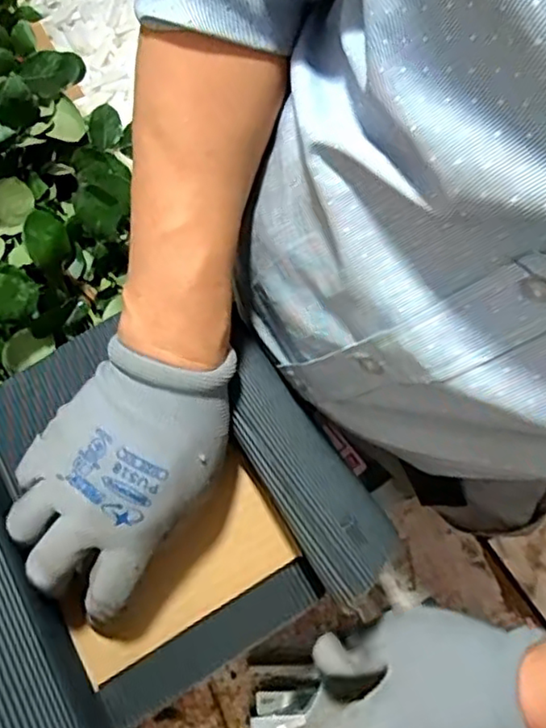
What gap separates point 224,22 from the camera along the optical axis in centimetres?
27.8

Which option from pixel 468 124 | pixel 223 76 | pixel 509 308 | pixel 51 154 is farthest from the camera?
pixel 51 154

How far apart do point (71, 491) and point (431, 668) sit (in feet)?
0.702

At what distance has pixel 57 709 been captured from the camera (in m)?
0.325

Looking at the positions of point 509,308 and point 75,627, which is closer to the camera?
point 509,308

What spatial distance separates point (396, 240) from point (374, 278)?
1.9 cm

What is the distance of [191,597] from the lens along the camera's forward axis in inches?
15.60

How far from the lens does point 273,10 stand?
0.284 m

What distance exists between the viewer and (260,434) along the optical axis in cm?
37.5

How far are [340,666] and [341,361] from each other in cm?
20.7

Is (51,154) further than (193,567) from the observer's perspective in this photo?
Yes

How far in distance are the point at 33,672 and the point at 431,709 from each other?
0.671ft

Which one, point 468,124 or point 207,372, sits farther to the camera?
point 207,372

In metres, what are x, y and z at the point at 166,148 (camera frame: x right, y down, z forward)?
(-0.055, -0.112, 0.310)

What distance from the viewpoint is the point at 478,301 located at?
26.2 cm

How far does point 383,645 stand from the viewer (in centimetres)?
41.2

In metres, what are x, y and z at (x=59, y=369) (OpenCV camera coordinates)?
(-0.145, 0.003, 0.417)

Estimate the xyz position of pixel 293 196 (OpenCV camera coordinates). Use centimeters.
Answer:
(1.0, -8.6, 31.6)

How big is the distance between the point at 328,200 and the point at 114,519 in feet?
0.620

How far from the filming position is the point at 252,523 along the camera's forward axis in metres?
0.406

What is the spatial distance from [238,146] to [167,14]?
7.6cm

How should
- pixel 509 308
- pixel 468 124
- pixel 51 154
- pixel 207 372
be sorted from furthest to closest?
pixel 51 154 > pixel 207 372 > pixel 509 308 > pixel 468 124

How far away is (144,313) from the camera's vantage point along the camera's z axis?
12.93 inches
